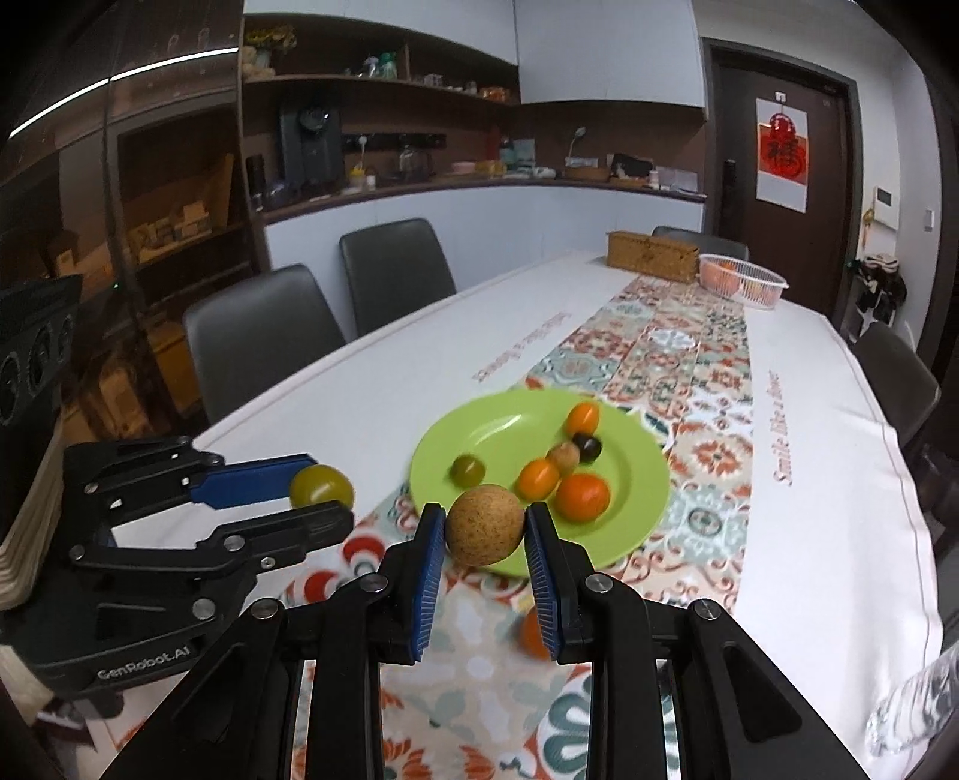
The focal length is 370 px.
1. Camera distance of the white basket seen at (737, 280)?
70.2 centimeters
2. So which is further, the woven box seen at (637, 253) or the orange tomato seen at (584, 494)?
The woven box
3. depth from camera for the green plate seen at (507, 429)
36.5 centimeters
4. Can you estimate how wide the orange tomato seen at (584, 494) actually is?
4.1 centimeters
